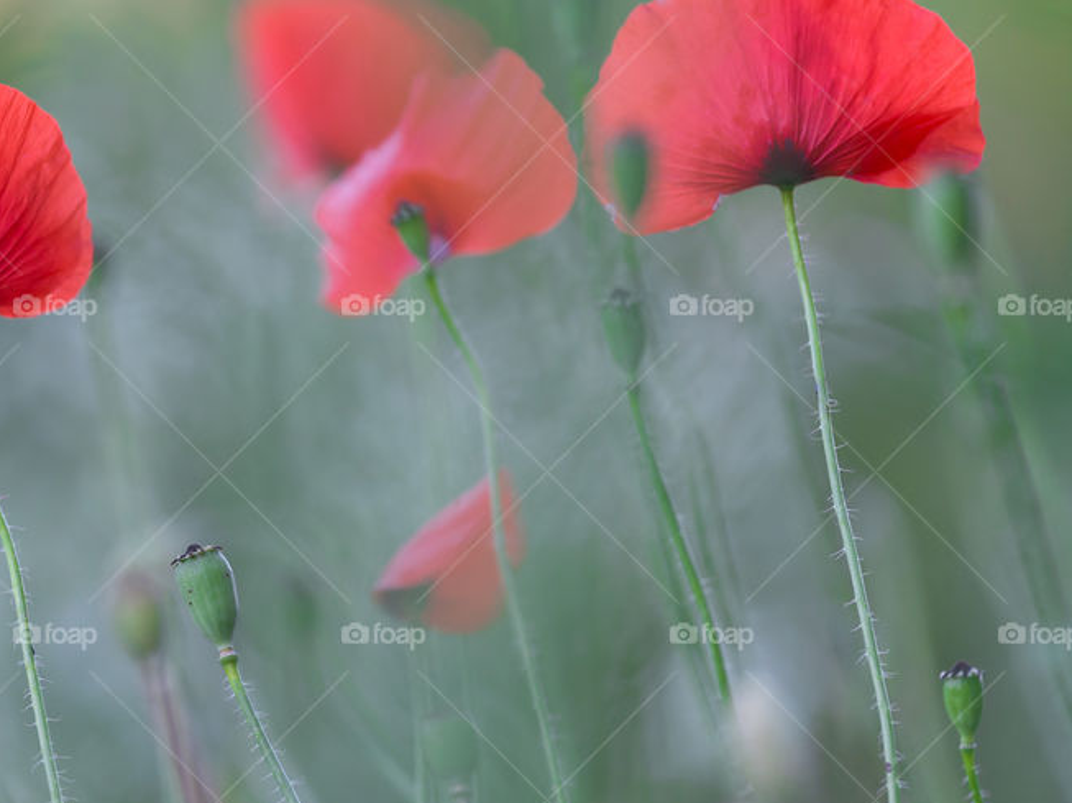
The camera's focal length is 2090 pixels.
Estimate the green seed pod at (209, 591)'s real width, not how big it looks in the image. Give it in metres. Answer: About 0.008 meters.
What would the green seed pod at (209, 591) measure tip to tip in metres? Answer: About 0.016 meters.
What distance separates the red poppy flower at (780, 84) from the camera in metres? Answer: About 0.331 meters.
